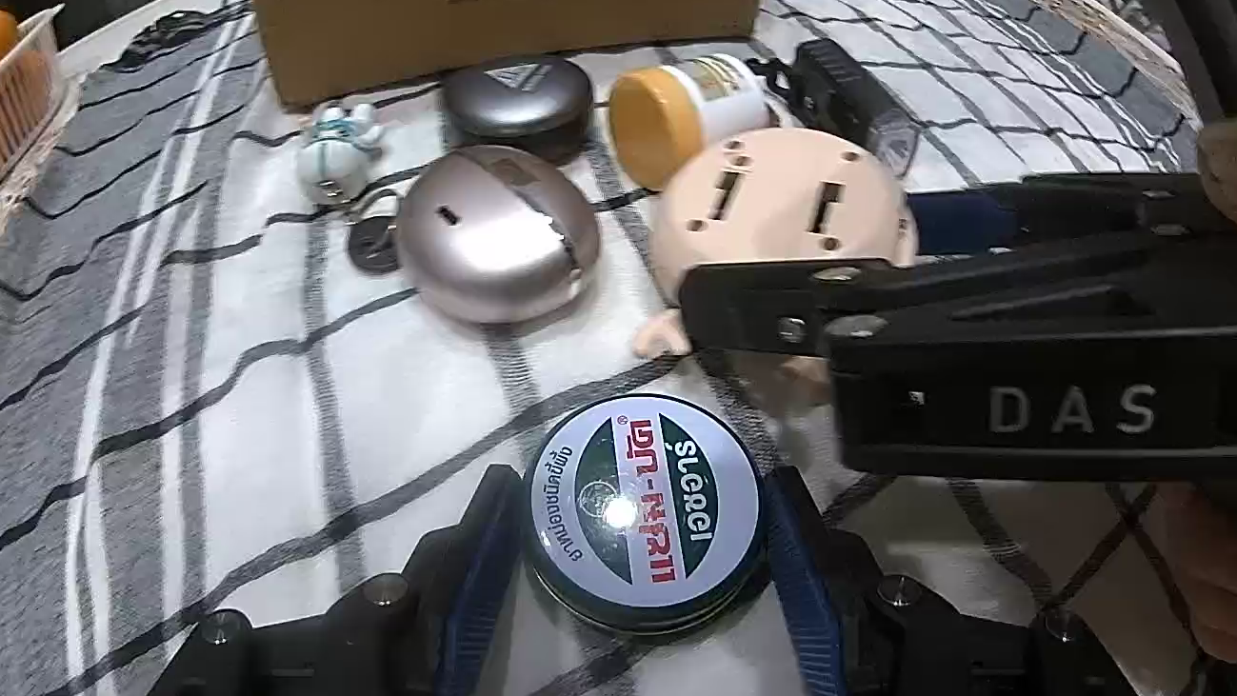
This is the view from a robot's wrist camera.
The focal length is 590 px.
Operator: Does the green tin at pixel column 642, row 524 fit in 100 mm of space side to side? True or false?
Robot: true
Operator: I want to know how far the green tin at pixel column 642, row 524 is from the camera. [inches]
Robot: About 4.1 in.
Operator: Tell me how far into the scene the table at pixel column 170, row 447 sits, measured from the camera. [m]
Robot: Looks like 0.121 m.
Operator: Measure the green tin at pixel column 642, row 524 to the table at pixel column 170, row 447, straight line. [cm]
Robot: The distance is about 13.1 cm.
